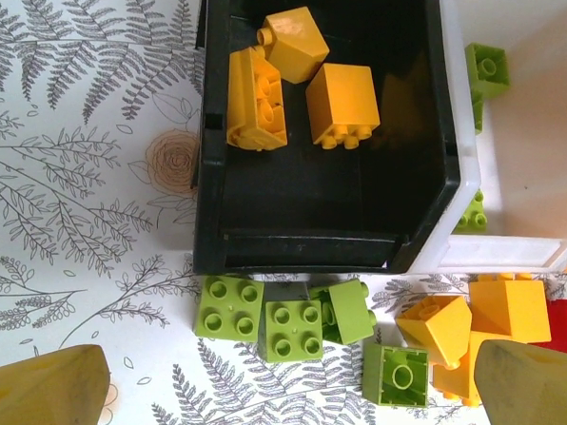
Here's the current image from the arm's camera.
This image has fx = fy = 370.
- Relative to the gripper, is the olive-green lego at pixel [230, 299] on the right or the left in this photo?
= left
- If the black bin at pixel [296, 208] stays put, which way does the white container at pixel [531, 143] go to reach it, right or left?
= left
- In this photo, would you say the white container at pixel [531, 143] is down or up from the black bin at pixel [296, 208]?
= up
- To get the black bin at pixel [296, 208] onto the olive-green lego at pixel [230, 299], is the required image direction down or up?
= down
